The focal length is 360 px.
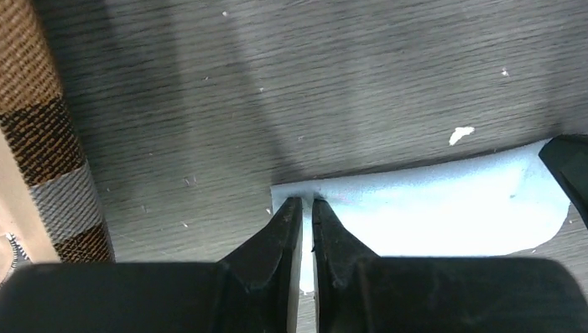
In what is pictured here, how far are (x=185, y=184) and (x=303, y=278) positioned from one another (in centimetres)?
7.6

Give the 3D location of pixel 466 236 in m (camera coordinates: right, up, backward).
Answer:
(0.084, -0.034, -0.172)

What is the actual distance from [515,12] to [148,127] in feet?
0.42

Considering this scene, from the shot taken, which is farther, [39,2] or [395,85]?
[395,85]

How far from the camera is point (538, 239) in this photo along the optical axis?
179 millimetres

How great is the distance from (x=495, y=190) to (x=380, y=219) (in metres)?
0.05

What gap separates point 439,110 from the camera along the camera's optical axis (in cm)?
13.3

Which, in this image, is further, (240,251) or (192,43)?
(192,43)

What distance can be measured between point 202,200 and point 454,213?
0.361 ft

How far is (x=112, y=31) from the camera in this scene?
0.11 metres

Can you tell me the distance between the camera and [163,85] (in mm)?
118

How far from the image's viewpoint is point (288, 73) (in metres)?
0.12

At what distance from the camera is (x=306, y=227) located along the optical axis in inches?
6.21

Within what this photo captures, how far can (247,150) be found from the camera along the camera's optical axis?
0.14m

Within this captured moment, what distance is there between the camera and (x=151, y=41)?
11.0cm

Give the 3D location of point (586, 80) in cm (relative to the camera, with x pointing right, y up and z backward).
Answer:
(11.2, 3.3, -13.1)

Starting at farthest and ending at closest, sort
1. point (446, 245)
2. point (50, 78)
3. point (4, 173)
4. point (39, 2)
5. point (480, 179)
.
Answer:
point (446, 245) → point (480, 179) → point (4, 173) → point (39, 2) → point (50, 78)

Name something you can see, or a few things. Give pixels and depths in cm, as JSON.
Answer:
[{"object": "tan-and-black plaid case", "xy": [39, 127], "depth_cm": 7.3}]
